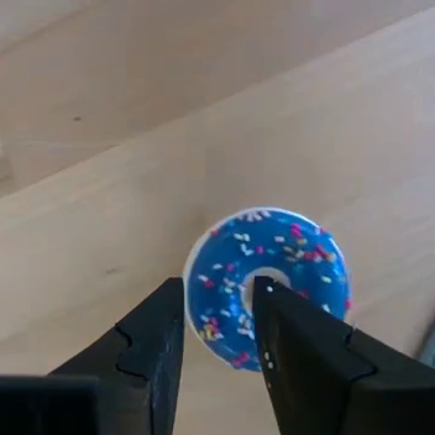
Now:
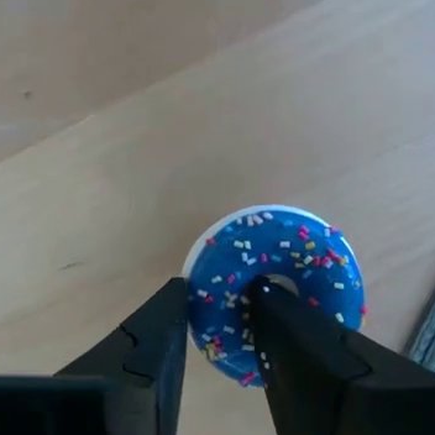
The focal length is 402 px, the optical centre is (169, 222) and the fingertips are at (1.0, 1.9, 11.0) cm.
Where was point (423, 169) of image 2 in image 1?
[429, 198]
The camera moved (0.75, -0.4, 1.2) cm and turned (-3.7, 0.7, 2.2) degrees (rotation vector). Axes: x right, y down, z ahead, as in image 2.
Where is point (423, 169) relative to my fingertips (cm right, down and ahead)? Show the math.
Same point in image 1: (429, 198)
Lens distortion: small
With the camera's turn undone = (429, 198) rotated by (3.7, -0.7, -2.2) degrees = (422, 162)
Disparity in y = 162 - 169 = -7 px, too small to triangulate
Estimated depth ≈ 11.1 cm
Right of the camera = (x - centre x) × depth / focal length = (423 - 169) × 11.1 / 402 = 7.0 cm
Down from the camera = (y - centre y) × depth / focal length = (169 - 222) × 11.1 / 402 = -1.5 cm
From the fingertips = (right, down, depth) - fingertips = (7.0, -1.5, 11.1) - (1.0, 1.9, 11.0) = (6.0, -3.4, 0.1) cm
Is that point where the fingertips would close? no
